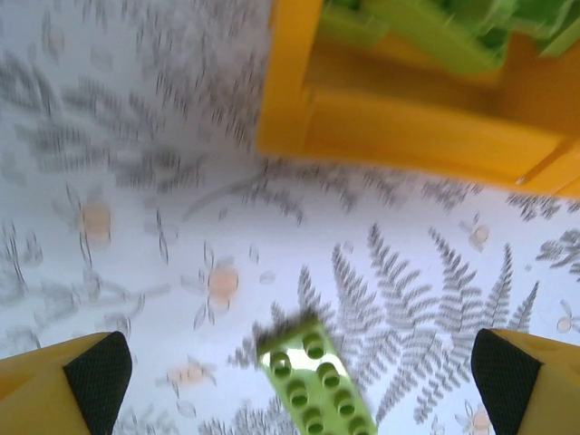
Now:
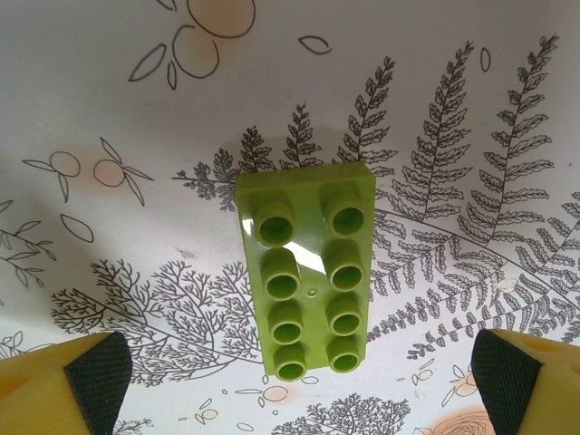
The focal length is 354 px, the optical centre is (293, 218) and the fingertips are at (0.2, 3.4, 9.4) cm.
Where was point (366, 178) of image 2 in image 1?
[317, 324]
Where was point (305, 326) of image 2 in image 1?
[326, 420]
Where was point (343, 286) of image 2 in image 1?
[332, 389]
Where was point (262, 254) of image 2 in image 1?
[283, 386]
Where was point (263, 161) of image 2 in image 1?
[266, 337]
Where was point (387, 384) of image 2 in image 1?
out of view
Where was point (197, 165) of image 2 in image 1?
[235, 351]
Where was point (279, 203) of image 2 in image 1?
[280, 355]
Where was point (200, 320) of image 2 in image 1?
out of view
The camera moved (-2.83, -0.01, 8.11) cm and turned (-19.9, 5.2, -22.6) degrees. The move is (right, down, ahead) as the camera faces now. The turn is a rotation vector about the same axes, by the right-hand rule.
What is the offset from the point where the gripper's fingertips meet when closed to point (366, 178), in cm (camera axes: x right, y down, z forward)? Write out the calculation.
Match in image 1: (317, 324)
Lens distortion: small
With the camera's turn undone = (317, 324) rotated by (19.9, -5.2, 22.6) degrees = (268, 196)
Shift in x = 268 - 366 = -98 px
Pixels from centre = 268 - 293 = -25 px
Depth = (focal length × move right - pixels from centre × move ahead) / shift = (354 × (-2.83) - (-25) × 8.11) / (-98) = (-1001.82 - (-202.75)) / (-98) = -799.07 / (-98) = 8.2 cm
Right of the camera = (x - centre x) × depth / focal length = (366 - 293) × 8.2 / 354 = 1.7 cm
Down from the camera = (y - centre y) × depth / focal length = (178 - 218) × 8.2 / 354 = -0.9 cm
From the fingertips = (right, down, depth) - fingertips = (1.7, -0.9, 8.2) - (0.2, 3.4, 9.4) = (1.5, -4.3, -1.2) cm
Between the fingers? no
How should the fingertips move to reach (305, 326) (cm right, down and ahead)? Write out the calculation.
Match in image 1: (326, 420)
Lens distortion: small
With the camera's turn undone = (326, 420) rotated by (19.9, -5.2, 22.6) degrees = (244, 274)
Shift in x = 244 - 305 = -61 px
Pixels from centre = 244 - 293 = -49 px
Depth = (focal length × move right - pixels from centre × move ahead) / shift = (354 × (-2.83) - (-49) × 8.11) / (-61) = (-1001.82 - (-397.39)) / (-61) = -604.43 / (-61) = 9.9 cm
Right of the camera = (x - centre x) × depth / focal length = (305 - 293) × 9.9 / 354 = 0.3 cm
Down from the camera = (y - centre y) × depth / focal length = (326 - 218) × 9.9 / 354 = 3.0 cm
From the fingertips = (right, down, depth) - fingertips = (0.3, 3.0, 9.9) - (0.2, 3.4, 9.4) = (0.1, -0.4, 0.5) cm
Between the fingers? maybe
